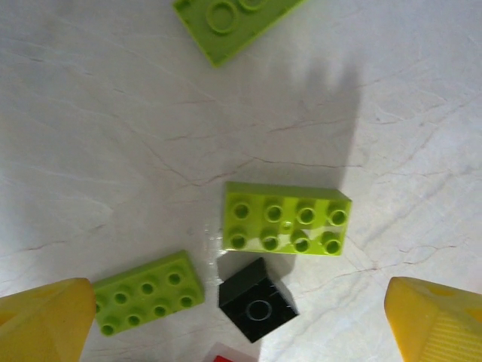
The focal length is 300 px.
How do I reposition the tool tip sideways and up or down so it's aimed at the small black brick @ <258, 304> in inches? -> right by 0.4 inches, down by 2.2 inches
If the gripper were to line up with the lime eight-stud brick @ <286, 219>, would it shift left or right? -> right
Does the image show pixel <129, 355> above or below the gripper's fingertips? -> below
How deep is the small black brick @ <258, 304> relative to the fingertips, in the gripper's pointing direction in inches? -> 1.8 inches
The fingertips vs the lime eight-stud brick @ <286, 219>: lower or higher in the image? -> lower
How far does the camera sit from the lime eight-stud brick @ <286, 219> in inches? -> 5.8 inches
